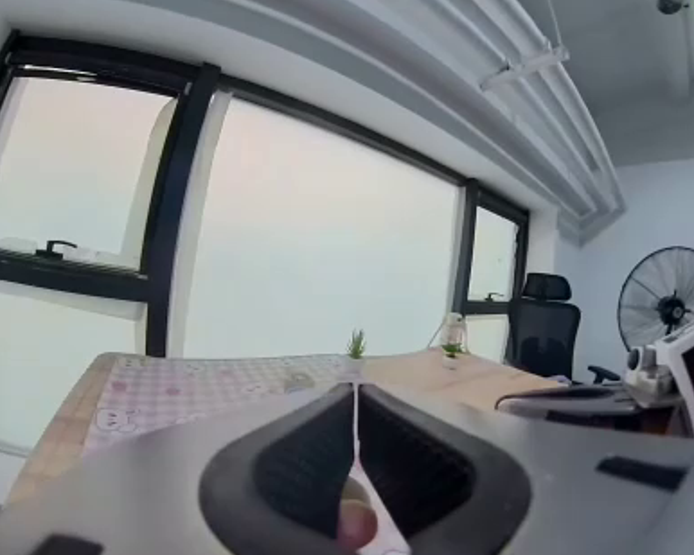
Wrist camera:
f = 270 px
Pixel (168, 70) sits 30.6 in from the camera.
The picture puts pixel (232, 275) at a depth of 43.2 in.
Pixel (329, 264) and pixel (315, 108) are 29.6 in apart.
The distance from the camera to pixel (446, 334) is 43.5 in.
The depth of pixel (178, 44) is 27.5 in.
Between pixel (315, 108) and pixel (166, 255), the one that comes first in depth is pixel (166, 255).
